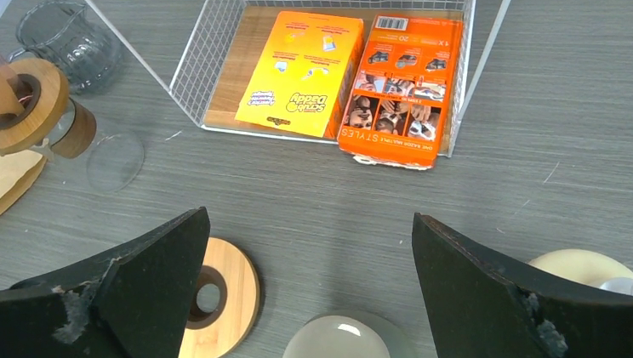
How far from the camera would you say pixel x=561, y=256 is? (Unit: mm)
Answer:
Its depth is about 238 millimetres.
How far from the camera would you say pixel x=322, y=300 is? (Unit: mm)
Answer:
Its depth is about 364 millimetres.
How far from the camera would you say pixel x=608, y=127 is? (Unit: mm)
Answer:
Its depth is about 373 millimetres.
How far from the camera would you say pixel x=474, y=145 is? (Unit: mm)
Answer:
Its depth is about 392 millimetres.
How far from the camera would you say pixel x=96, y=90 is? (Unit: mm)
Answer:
Its depth is about 513 millimetres.
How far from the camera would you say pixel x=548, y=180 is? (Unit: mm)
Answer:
Its depth is about 365 millimetres.
